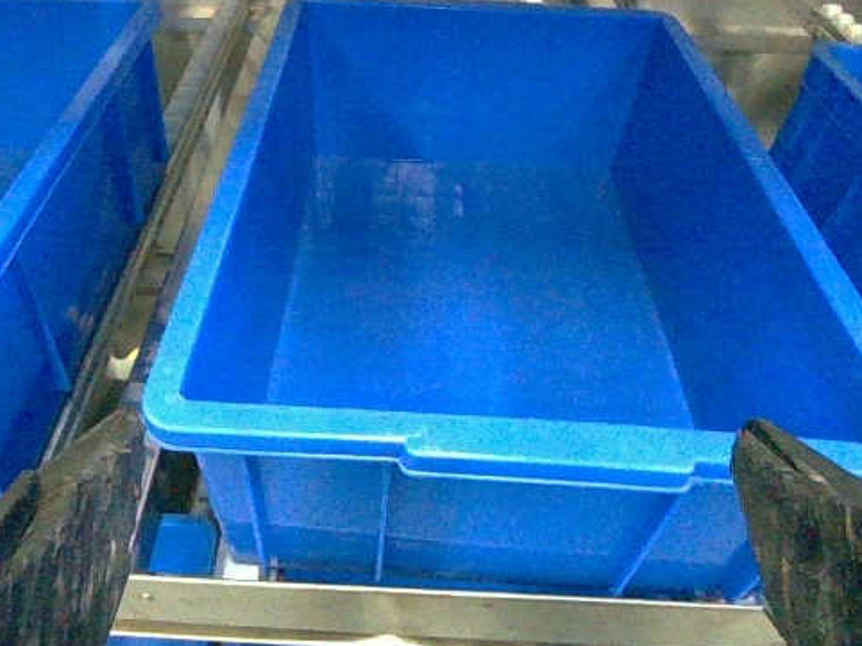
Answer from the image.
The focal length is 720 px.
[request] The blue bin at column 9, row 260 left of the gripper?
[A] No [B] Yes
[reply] [B] Yes
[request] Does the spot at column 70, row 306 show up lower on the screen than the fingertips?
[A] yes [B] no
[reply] [B] no
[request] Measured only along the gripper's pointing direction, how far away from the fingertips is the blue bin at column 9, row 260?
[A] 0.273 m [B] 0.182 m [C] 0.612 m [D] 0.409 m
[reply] [A] 0.273 m
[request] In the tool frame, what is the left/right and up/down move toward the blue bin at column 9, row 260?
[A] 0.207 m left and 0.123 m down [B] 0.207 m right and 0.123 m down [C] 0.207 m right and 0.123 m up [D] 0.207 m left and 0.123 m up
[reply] [A] 0.207 m left and 0.123 m down
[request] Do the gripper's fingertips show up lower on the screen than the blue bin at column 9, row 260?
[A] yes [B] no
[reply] [A] yes
